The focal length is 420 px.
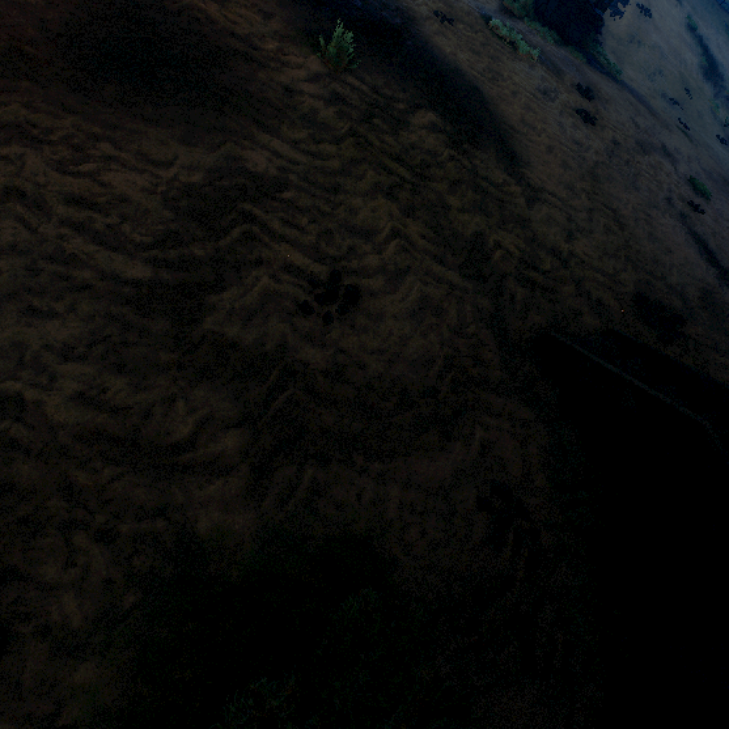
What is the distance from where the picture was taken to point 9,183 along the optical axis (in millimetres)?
2606

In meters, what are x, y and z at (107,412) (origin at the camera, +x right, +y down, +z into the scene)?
(-1.33, 0.25, 2.23)

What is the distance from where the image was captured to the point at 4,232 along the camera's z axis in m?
2.46

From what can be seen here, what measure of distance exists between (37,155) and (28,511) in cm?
228

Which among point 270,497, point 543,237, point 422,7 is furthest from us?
point 422,7

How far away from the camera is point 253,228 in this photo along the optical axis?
3.23 m

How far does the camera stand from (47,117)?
295 centimetres

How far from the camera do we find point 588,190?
6.68 meters

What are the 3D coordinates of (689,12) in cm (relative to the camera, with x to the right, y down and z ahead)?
(1583, -1713, 1968)

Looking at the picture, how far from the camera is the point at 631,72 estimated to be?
45.4 ft

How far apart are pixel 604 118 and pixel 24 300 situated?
11071 mm

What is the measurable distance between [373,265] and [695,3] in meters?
30.7

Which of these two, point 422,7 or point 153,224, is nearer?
point 153,224

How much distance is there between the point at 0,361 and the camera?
2136mm

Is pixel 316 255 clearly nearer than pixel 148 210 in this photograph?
No

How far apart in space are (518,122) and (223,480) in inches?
285

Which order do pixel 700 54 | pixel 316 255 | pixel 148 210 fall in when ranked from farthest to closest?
1. pixel 700 54
2. pixel 316 255
3. pixel 148 210

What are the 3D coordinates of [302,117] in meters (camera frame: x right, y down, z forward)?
(-0.62, -2.50, 4.24)

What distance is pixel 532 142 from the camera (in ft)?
21.8

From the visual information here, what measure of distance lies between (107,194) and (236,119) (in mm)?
1506

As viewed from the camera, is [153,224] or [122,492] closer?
[122,492]

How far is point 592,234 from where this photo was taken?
596cm

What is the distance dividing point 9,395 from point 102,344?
1.52ft
